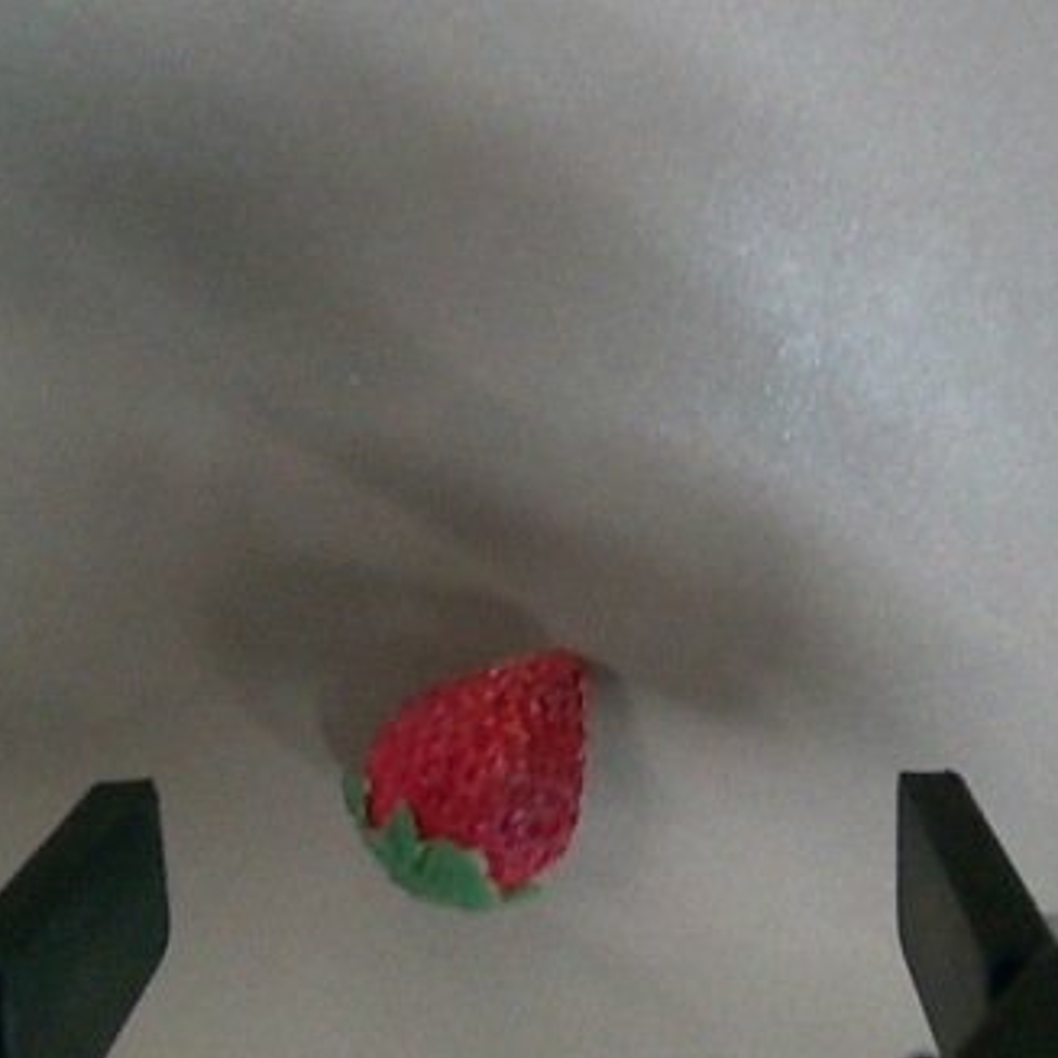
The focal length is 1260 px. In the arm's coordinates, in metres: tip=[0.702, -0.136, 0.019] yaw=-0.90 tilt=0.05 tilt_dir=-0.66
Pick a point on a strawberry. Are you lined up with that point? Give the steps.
Strawberry: pixel (461, 797)
Where the gripper would land: (534, 819)
Offset right in the picture ≈ -0.009 m
Offset up in the picture ≈ 0.006 m
Picture right, in the arm's axes = (cos(yaw), sin(yaw)) = (cos(-0.90), sin(-0.90)) = (0.622, -0.783)
Picture up, in the arm's axes = (-sin(yaw), cos(yaw)) = (0.783, 0.622)
Move = offset right × picture right + offset up × picture up = -0.009 × (0.622, -0.783) + 0.006 × (0.783, 0.622) = (-0.001, 0.011) m
Target = tip + move = (0.702, -0.136) + (-0.001, 0.011) = (0.701, -0.125) m
Length of the move = √((-0.001)² + 0.011²) = 0.011 m
Lined up (within 0.02 m)? 0.011 < 0.02, so yes
